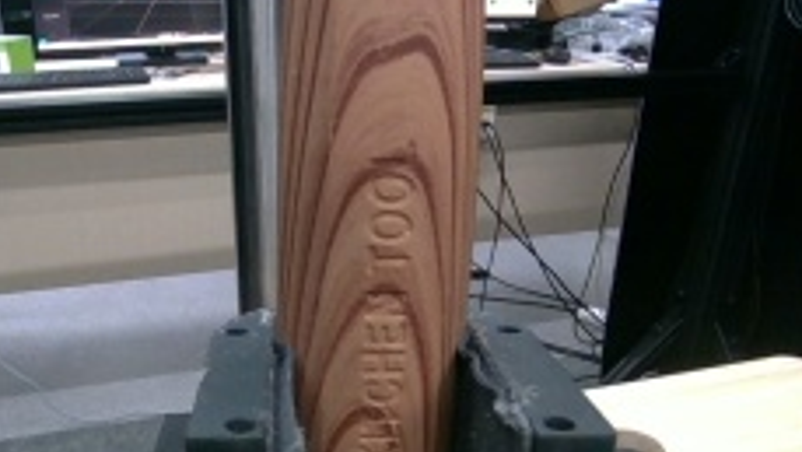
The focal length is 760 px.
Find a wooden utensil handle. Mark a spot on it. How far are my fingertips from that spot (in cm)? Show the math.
Where the fingertips would meet: at (369, 369), depth ≈ 11.4 cm
Wooden utensil handle: at (383, 5), depth ≈ 8.2 cm
Forward = object depth − fingertip depth = 8.2 − 11.4 = -3.2 cm
Right of the fingertips ≈ -0.1 cm
Down from the fingertips ≈ -4.1 cm
Straight-line distance = √(forward² + right² + down²) = √((-3.2)² + (-0.1)² + (-4.1)²) = 5.2 cm
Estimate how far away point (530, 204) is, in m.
1.88
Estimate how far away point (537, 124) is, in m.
1.79
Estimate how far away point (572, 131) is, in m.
1.83
